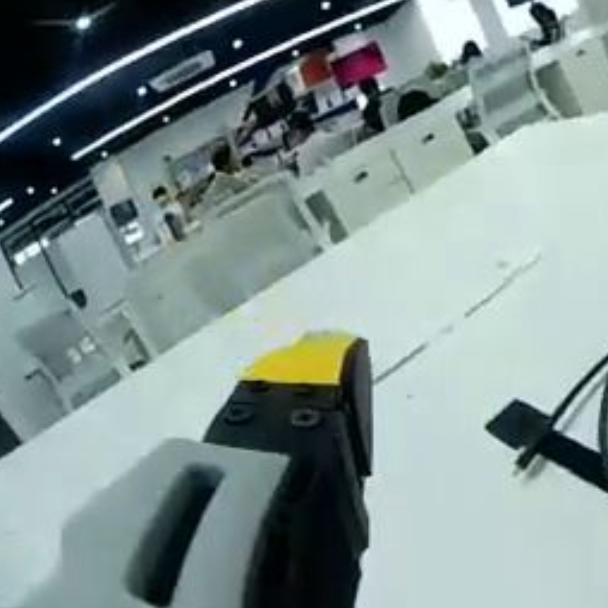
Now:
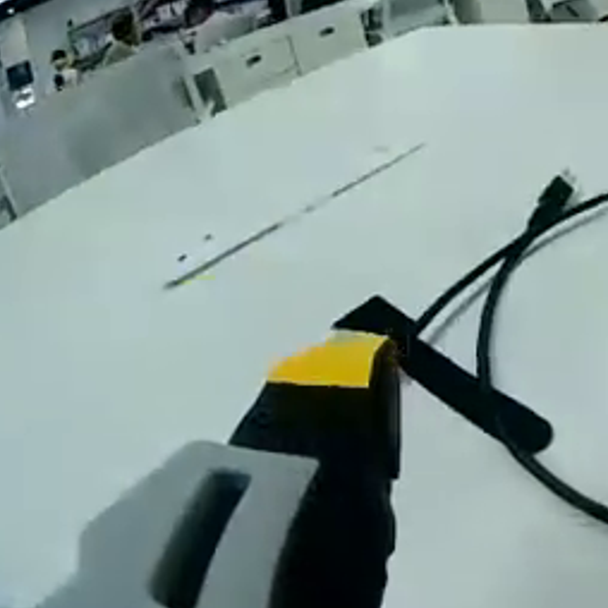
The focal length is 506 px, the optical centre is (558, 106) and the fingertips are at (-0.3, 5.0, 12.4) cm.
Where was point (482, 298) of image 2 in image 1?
[600, 389]
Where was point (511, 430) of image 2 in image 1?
out of view
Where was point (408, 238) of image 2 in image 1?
[539, 346]
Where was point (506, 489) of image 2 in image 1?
out of view
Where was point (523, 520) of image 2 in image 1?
out of view
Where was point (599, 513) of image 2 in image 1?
out of view
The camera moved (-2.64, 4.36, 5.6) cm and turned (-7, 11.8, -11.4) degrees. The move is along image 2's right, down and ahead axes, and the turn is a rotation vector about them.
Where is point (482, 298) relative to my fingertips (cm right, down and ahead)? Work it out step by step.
Same point in image 1: (600, 389)
Lens distortion: too large to triangulate
Depth ≈ 26.5 cm
Right of the camera ≈ -4.2 cm
Down from the camera ≈ 10.7 cm
From the fingertips = (right, down, depth) − fingertips = (-4.2, 10.7, 26.5) − (-0.3, 5.0, 12.4) = (-3.9, 5.7, 14.1) cm
Between the fingers? no
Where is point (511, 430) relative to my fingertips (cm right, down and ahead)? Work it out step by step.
Same point in image 1: out of view, so can't triangulate
Depth ≈ 17.7 cm
Right of the camera ≈ -1.9 cm
Down from the camera ≈ 13.3 cm
From the fingertips = (right, down, depth) − fingertips = (-1.9, 13.3, 17.7) − (-0.3, 5.0, 12.4) = (-1.6, 8.3, 5.3) cm
Between the fingers? no
